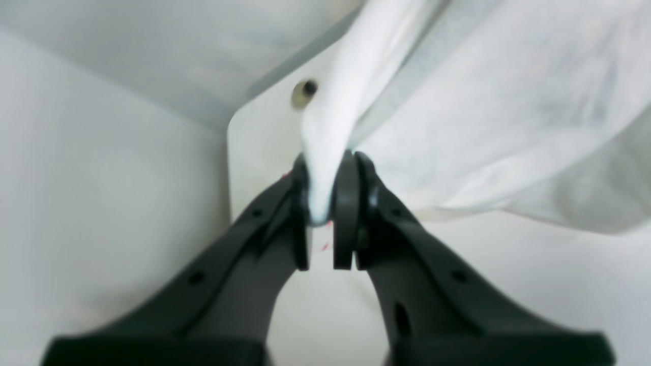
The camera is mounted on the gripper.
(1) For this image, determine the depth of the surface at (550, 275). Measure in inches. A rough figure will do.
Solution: It's about 11 in away.
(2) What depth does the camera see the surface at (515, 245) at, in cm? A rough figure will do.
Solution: It's 29 cm away.
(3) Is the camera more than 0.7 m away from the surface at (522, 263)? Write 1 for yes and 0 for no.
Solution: 0
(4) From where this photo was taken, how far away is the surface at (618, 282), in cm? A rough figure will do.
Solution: It's 24 cm away.
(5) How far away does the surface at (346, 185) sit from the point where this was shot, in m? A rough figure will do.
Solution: It's 0.10 m away.
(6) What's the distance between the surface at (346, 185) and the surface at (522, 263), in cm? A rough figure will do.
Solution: My estimate is 28 cm.
